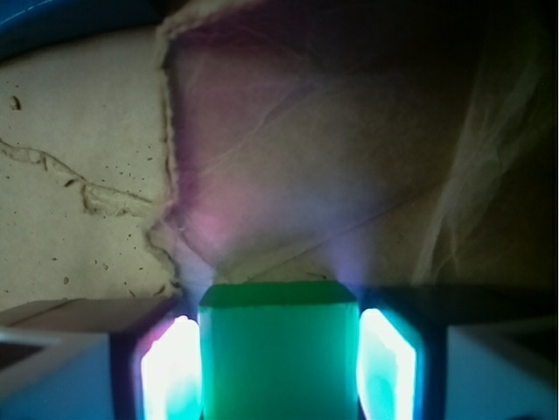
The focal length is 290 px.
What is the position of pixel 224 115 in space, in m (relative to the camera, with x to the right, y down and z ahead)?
(-0.009, -0.021, 0.062)

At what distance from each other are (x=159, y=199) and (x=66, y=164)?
2.6 centimetres

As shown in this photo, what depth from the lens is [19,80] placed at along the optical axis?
0.219 feet

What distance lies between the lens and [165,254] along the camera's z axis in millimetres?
63

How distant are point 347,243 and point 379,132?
0.080ft

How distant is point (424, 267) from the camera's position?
6.0 centimetres

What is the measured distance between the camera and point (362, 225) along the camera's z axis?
0.061 metres

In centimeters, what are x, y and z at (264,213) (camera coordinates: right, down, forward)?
(0.0, 0.0, 6.2)

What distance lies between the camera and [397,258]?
0.061m

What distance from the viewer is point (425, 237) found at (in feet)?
0.198

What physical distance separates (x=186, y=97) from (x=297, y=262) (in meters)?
0.043

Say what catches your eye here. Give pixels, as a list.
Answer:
- green block (278,351)

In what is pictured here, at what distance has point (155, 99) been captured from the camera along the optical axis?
0.062 meters

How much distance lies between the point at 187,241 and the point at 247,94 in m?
0.034

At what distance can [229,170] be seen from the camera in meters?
0.062
